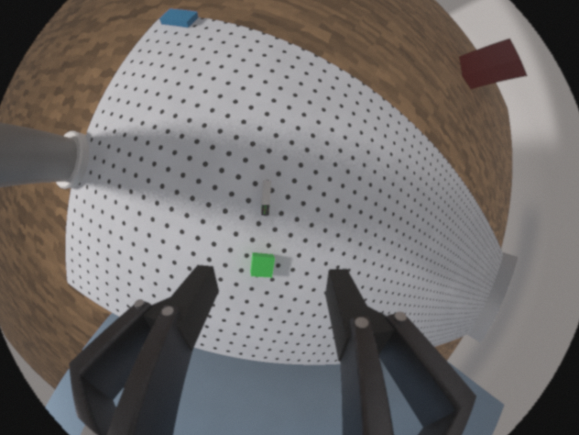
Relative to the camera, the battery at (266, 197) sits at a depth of 23.4 cm.
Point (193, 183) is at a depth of 21.9 cm.
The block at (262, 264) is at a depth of 24.0 cm.
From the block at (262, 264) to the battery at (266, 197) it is 8.5 cm.
